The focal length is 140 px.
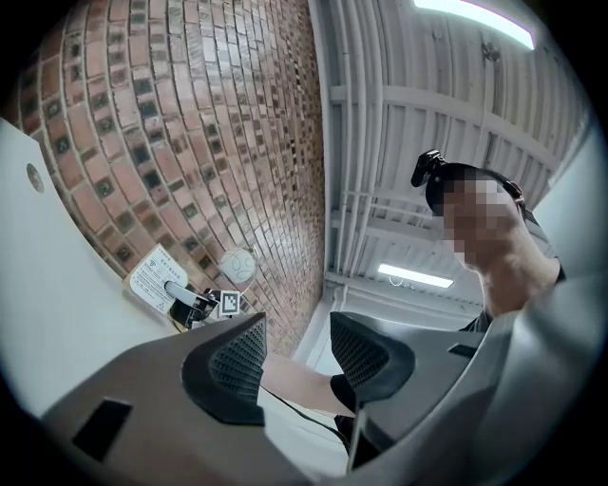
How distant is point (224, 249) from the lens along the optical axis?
56.7 centimetres

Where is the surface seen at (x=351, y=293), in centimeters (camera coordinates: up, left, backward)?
(-112.8, -108.8, -282.2)

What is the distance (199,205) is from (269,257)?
0.54 meters

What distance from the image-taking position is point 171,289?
0.25 meters

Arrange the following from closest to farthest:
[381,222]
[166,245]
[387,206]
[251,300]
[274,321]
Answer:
[166,245], [251,300], [274,321], [387,206], [381,222]

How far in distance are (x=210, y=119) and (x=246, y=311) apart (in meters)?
0.96

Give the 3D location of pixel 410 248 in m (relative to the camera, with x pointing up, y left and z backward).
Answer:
(-0.136, -1.899, -2.112)

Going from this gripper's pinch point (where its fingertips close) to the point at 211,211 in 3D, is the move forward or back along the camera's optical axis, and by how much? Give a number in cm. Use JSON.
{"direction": "forward", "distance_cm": 36.3}

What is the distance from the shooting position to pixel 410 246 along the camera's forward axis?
2.09 m

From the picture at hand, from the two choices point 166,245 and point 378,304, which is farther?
point 378,304

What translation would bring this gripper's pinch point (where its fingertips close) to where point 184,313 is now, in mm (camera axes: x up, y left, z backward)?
(-129, 293, -166)

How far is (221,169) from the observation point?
1.512 ft

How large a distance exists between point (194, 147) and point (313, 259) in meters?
1.64

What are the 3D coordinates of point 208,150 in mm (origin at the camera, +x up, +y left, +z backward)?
(305, 310, -391)

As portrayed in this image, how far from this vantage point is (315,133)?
1040 millimetres

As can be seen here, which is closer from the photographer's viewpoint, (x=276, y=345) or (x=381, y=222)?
(x=276, y=345)

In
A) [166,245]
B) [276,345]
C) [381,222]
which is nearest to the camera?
[166,245]

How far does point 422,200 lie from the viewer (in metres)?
1.43

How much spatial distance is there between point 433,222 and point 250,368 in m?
2.62

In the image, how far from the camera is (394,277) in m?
2.61

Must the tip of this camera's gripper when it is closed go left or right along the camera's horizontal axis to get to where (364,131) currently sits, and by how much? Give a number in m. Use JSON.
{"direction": "right", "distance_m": 0.597}

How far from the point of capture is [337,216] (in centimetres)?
221.4

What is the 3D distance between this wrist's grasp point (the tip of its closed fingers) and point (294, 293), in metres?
1.47

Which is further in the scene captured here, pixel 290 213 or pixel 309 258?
pixel 309 258

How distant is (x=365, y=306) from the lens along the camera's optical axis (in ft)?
9.46

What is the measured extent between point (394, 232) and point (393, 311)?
2.01m

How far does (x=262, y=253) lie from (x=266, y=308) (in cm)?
47.8
